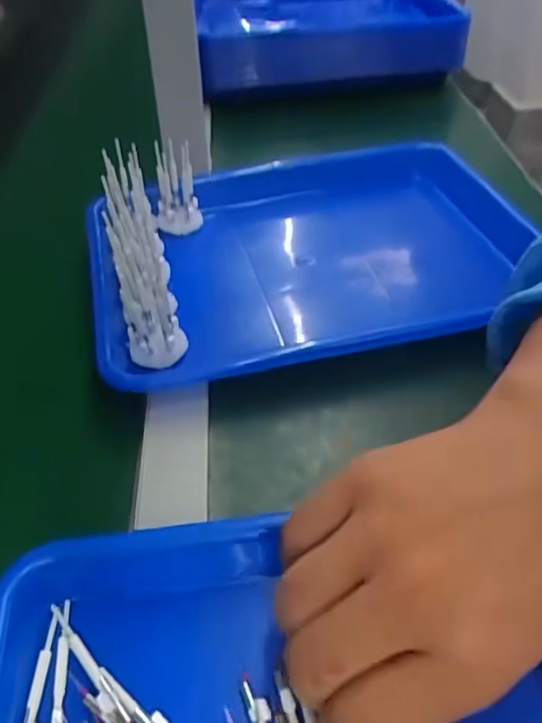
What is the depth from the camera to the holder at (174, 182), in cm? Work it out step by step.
Opposite edges: (170, 138), (173, 235)
Physical size across the line of sight ≈ 8.1 cm
Apparent size = √((173 − 170)² + (235 − 138)²) = 97 px
Focal length ≈ 600 px
Distance from the camera = focal length × physical size ÷ apparent size = 600 × 8.1 ÷ 97 = 50.1 cm
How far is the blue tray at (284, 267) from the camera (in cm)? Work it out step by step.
Opposite edges: (94, 312), (534, 226)
Physical size across the line of sight ≈ 35.3 cm
Apparent size = √((534 − 94)² + (312 − 226)²) = 448 px
Distance from the camera = focal length × physical size ÷ apparent size = 600 × 35.3 ÷ 448 = 47.3 cm
